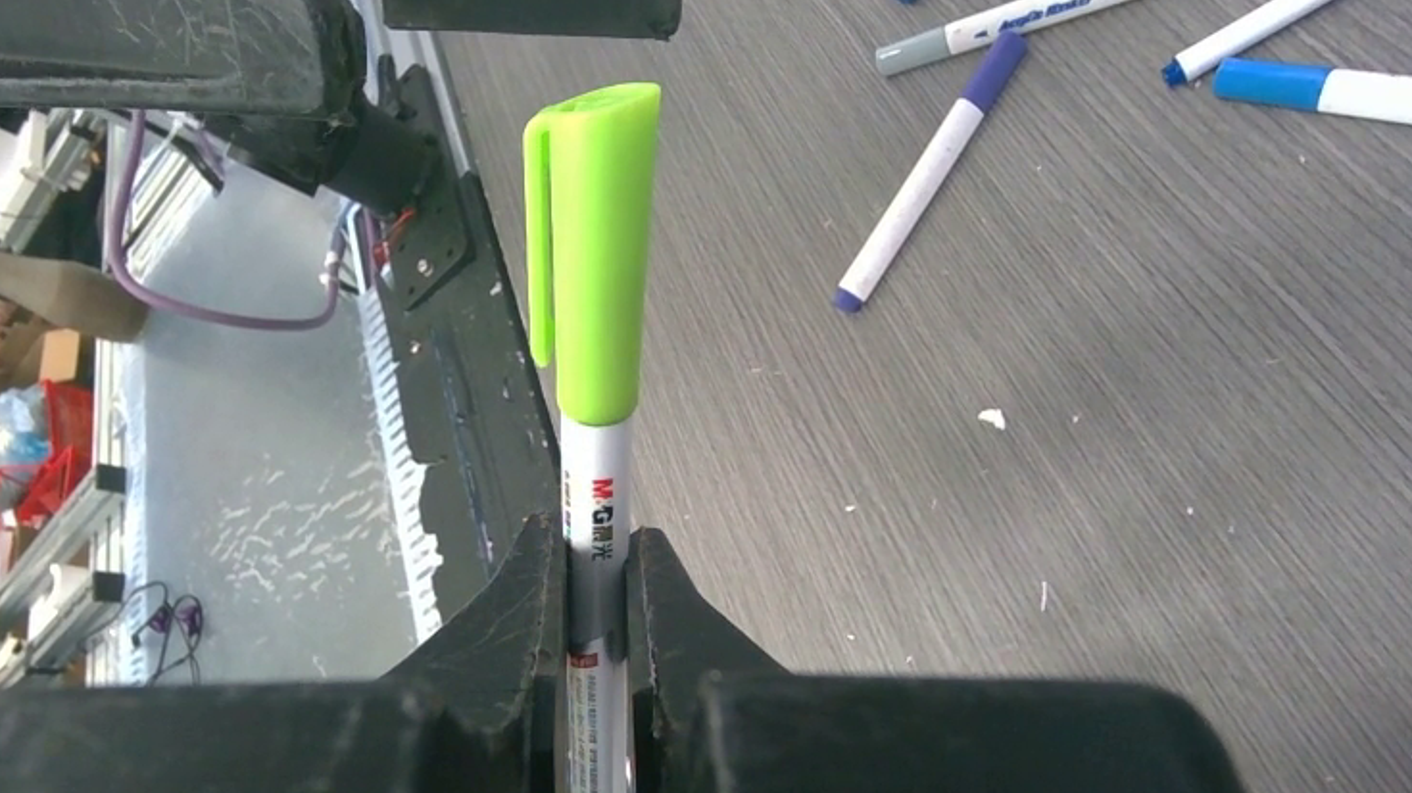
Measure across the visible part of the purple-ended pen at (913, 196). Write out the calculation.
True span ~ 12.2 cm
Endpoints: (842, 308), (1018, 35)
Span in the image = sqrt((1018 - 842)**2 + (308 - 35)**2) = 325 px
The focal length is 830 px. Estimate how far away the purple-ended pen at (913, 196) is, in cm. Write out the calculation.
Depth = focal length * true span / span in the image = 830 * 12.2 / 325 = 31.2 cm
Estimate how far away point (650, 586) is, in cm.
11.0
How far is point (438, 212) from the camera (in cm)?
54.6
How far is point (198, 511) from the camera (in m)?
0.69
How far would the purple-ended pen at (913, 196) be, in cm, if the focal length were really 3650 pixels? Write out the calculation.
Depth = focal length * true span / span in the image = 3650 * 12.2 / 325 = 137.0 cm
